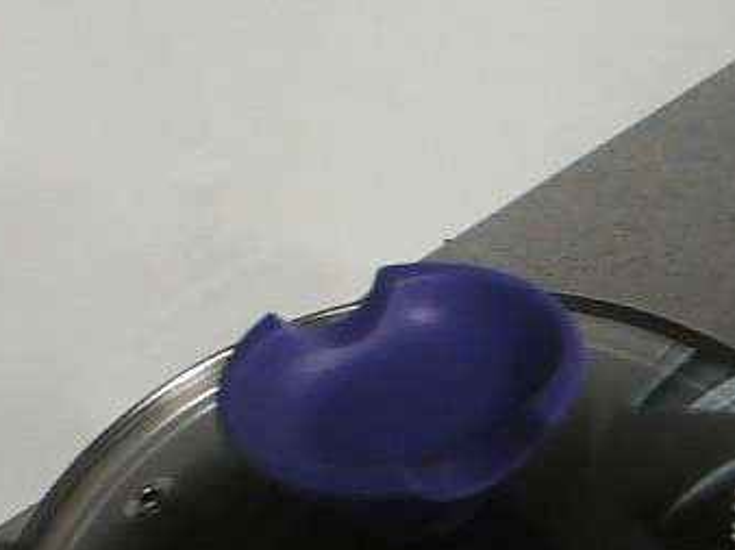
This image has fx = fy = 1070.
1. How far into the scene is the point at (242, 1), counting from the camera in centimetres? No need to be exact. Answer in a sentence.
The depth at the point at (242, 1) is 45 cm.
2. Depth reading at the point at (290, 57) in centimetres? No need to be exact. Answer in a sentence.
The distance from the camera to the point at (290, 57) is 47 cm.
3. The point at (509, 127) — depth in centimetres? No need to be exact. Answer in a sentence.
The depth at the point at (509, 127) is 59 cm.
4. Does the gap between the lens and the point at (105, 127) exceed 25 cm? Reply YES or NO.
YES
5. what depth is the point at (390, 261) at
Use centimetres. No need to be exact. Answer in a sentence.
The depth of the point at (390, 261) is 56 cm.
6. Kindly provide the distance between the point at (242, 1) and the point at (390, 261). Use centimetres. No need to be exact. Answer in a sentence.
The estimated distance from the point at (390, 261) to the point at (242, 1) is 17 cm.
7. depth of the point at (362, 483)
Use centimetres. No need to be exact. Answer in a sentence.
The range from the camera to the point at (362, 483) is 16 cm.
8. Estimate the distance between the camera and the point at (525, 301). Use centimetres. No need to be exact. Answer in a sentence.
The point at (525, 301) sits 19 cm from the camera.
